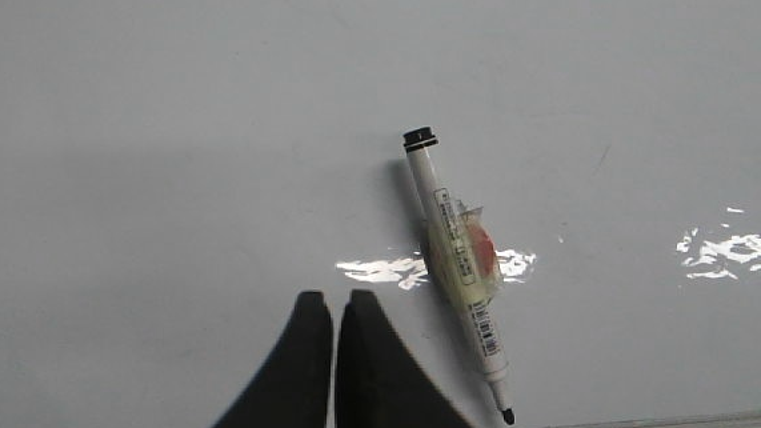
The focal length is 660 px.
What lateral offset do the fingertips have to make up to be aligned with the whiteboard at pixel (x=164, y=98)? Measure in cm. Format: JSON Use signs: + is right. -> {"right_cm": -8.0}
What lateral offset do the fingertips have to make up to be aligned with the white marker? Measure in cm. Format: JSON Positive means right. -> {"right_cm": 5.9}
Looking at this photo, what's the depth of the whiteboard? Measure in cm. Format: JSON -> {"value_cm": 31.9}
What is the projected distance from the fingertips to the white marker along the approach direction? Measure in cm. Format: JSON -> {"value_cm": 15.9}
